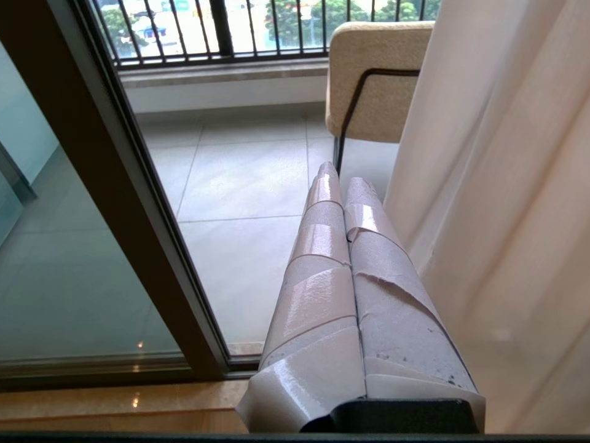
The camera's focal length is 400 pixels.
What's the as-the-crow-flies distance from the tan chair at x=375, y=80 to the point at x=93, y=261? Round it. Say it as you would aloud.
Ninety-eight centimetres.
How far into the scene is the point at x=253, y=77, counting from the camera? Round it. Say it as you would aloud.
Two hundred eighteen centimetres.
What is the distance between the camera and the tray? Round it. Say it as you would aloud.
Can't see any tray.
